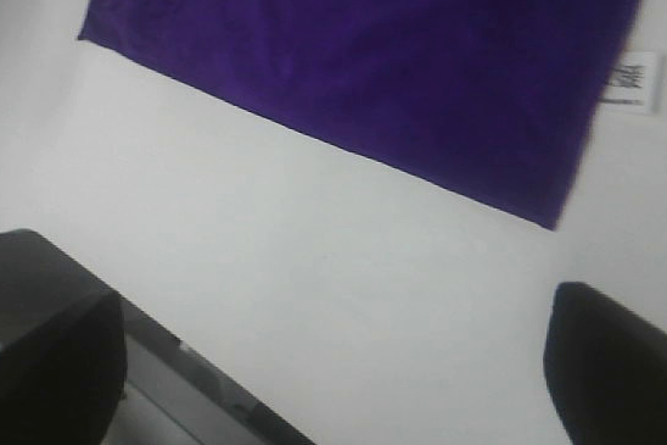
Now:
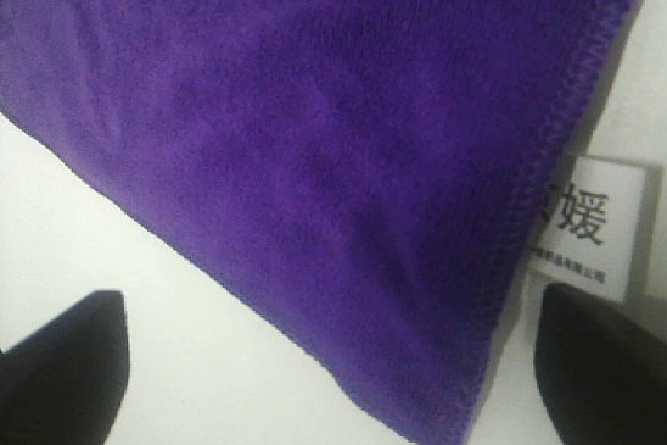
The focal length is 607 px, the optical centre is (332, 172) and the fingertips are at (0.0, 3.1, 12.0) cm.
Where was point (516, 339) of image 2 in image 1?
[593, 148]
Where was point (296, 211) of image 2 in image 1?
[446, 103]
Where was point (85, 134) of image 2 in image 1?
[255, 75]
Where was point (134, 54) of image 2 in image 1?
[315, 19]
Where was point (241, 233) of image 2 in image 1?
[398, 123]
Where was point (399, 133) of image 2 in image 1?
[527, 52]
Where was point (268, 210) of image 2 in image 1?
[422, 106]
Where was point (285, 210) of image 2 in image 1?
[437, 104]
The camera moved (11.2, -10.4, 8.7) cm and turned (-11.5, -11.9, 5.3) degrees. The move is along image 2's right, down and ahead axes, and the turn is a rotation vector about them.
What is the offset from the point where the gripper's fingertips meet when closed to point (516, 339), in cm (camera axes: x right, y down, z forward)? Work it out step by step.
Match in image 1: (593, 148)
Lens distortion: small
With the camera's turn undone = (593, 148) rotated by (11.5, 11.9, -5.3) degrees = (763, -23)
Shift in y = -23 - 339 = -362 px
Pixels from centre = -23 - 172 = -195 px
Depth = (focal length * move down - pixels from centre * move ahead) / shift = (607 * (-10.4) - (-195) * 8.7) / (-362) = (-6312.8 - (-1696.5)) / (-362) = -4616.3 / (-362) = 12.8 cm
Right of the camera = (x - centre x) * depth / focal length = (516 - 332) * 12.8 / 607 = 3.9 cm
Down from the camera = (y - centre y) * depth / focal length = (339 - 172) * 12.8 / 607 = 3.5 cm
Offset = (right, down, depth) - fingertips = (3.9, 3.5, 12.8) - (0.0, 3.1, 12.0) = (3.9, 0.4, 0.8) cm
If I closed now, would that point be between the fingertips? maybe
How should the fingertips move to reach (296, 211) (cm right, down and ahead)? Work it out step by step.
Match in image 1: (446, 103)
Lens distortion: small
With the camera's turn undone = (446, 103) rotated by (11.5, 11.9, -5.3) degrees = (579, -52)
Shift in x = 579 - 296 = 283 px
Pixels from centre = 579 - 332 = 247 px
Depth = (focal length * move right - pixels from centre * move ahead) / shift = (607 * 11.2 - 247 * 8.7) / 283 = (6798.4 - 2148.9) / 283 = 4649.5 / 283 = 16.4 cm
Right of the camera = (x - centre x) * depth / focal length = (296 - 332) * 16.4 / 607 = -1.0 cm
Down from the camera = (y - centre y) * depth / focal length = (211 - 172) * 16.4 / 607 = 1.1 cm
Offset = (right, down, depth) - fingertips = (-1.0, 1.1, 16.4) - (0.0, 3.1, 12.0) = (-1.0, -2.0, 4.4) cm
If I closed now, would that point be between the fingertips? no
